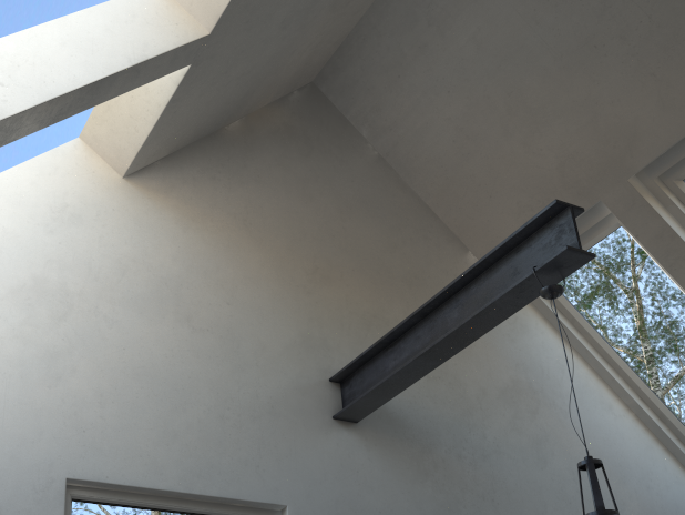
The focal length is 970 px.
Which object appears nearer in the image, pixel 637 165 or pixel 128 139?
pixel 128 139

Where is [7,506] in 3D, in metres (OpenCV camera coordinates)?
(-1.26, 0.92, 3.46)

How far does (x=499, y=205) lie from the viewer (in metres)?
5.39

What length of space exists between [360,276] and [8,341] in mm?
1921

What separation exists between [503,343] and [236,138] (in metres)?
1.82

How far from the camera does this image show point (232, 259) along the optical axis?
4658 millimetres

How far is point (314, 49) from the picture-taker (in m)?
5.13

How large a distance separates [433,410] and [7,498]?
2199 mm

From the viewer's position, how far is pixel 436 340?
403 cm

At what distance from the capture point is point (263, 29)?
4283 millimetres

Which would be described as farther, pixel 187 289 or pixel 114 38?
pixel 187 289

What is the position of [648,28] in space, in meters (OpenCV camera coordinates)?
(1.36, -1.01, 4.55)

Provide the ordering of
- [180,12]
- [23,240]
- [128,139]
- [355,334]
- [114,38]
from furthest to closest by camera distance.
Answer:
1. [355,334]
2. [128,139]
3. [23,240]
4. [180,12]
5. [114,38]

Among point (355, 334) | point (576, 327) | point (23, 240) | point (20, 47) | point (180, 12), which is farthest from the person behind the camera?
point (576, 327)

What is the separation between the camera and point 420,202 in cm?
562

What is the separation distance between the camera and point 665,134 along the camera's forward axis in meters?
4.73

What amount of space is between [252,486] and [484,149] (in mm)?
2268

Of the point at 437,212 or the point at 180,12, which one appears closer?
the point at 180,12

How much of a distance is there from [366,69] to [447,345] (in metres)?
2.04

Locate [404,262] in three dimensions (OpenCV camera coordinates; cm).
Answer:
(33, 3, 529)

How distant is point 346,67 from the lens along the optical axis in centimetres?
548

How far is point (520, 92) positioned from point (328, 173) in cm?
108

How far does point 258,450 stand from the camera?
13.7ft
